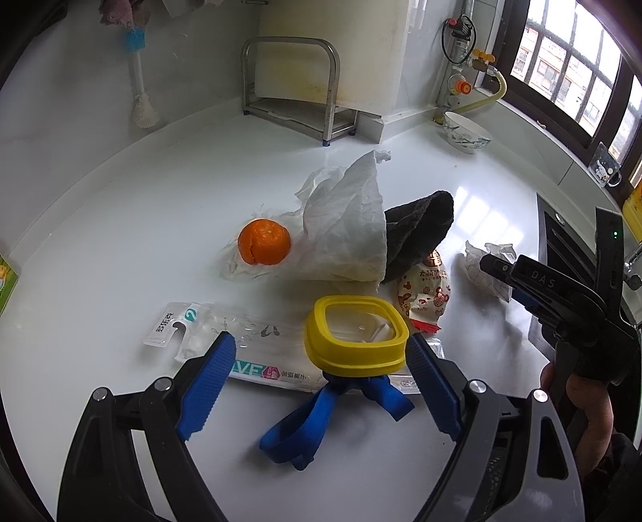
[request] Farther one, the spot at (360, 447) or the spot at (127, 222)? Reply in plain English.
[reply] Of the two, the spot at (360, 447) and the spot at (127, 222), the farther is the spot at (127, 222).
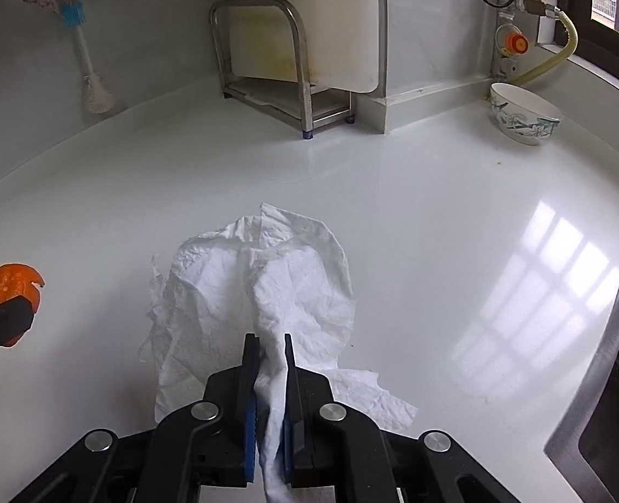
[request] Farther one, the spot at (486, 98) or the spot at (38, 123)? Reply in plain English.
[reply] Of the two, the spot at (486, 98) and the spot at (38, 123), the farther is the spot at (486, 98).
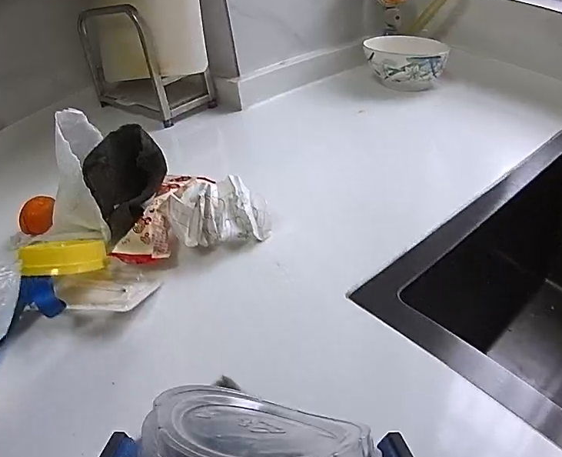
[request] Farther one, the spot at (376, 215) or the spot at (246, 300)? Reply in plain English.
[reply] Of the two, the spot at (376, 215) and the spot at (246, 300), the farther is the spot at (376, 215).
